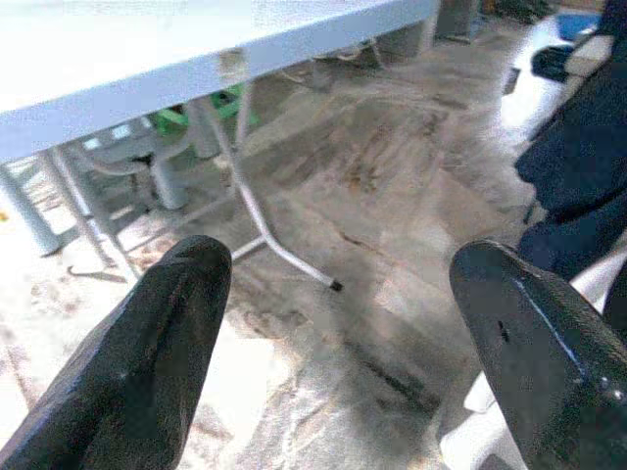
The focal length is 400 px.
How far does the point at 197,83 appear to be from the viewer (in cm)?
40.9

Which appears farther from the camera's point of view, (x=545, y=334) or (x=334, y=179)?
(x=334, y=179)

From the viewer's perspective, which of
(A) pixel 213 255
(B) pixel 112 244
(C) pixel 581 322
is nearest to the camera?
(C) pixel 581 322

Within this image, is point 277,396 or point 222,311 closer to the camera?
point 222,311

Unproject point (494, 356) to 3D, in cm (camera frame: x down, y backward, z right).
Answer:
(2.5, -8.2, 3.7)

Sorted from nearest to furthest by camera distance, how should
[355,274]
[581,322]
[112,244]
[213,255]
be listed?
1. [581,322]
2. [213,255]
3. [112,244]
4. [355,274]

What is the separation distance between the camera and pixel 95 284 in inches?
43.61

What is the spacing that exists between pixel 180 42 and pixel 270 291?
75.0 centimetres

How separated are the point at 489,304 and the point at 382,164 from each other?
1422 mm

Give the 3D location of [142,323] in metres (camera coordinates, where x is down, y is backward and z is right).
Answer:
(0.014, -0.062, -0.027)

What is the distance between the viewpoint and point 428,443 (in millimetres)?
808

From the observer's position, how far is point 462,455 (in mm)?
724

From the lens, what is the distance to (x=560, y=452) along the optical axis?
63 mm

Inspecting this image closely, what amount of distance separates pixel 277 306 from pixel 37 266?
0.73 m

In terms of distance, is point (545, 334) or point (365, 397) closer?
point (545, 334)

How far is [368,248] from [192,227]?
556mm

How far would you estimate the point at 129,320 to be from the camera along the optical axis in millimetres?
62

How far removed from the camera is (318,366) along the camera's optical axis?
0.92 meters

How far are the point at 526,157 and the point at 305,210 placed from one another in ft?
2.80

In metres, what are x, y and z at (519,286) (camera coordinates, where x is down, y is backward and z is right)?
(0.009, -0.072, 0.037)

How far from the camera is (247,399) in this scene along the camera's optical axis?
2.880 feet

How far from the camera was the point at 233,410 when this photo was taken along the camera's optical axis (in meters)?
0.86

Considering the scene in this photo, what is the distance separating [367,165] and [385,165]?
0.06 metres
